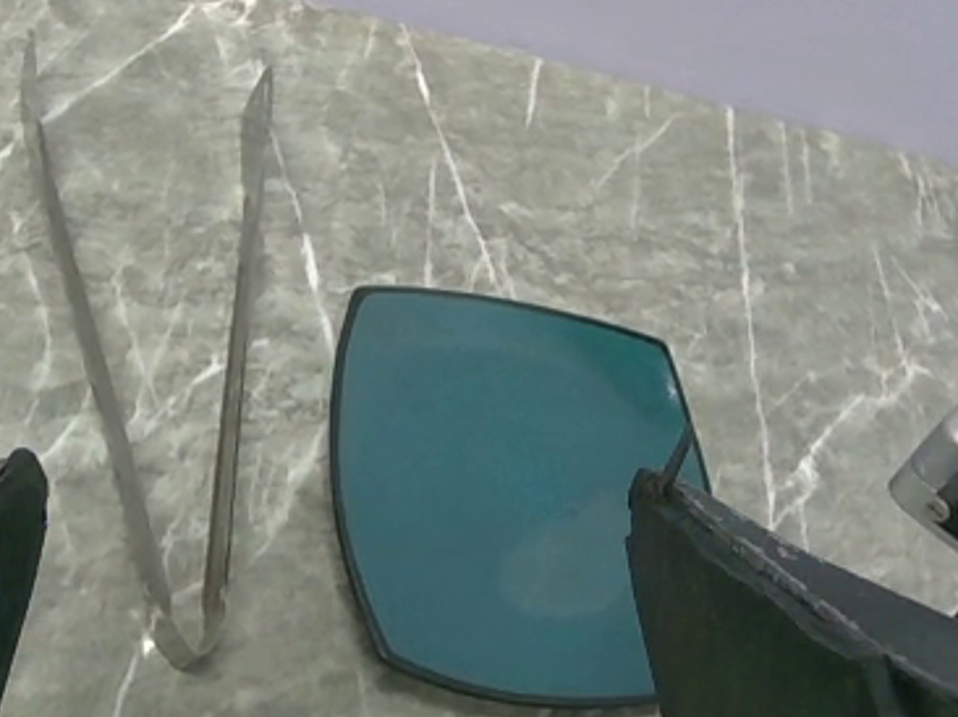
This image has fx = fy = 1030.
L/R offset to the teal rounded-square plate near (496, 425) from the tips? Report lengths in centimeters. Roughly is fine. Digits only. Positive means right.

6

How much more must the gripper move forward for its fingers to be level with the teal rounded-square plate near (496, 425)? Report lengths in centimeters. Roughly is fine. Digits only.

19

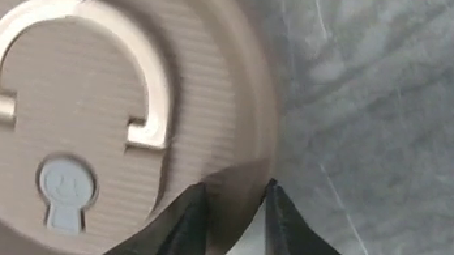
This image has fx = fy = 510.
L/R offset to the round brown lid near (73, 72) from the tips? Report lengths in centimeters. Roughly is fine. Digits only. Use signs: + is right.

-4

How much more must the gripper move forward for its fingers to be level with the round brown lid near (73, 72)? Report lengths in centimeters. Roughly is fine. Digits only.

2

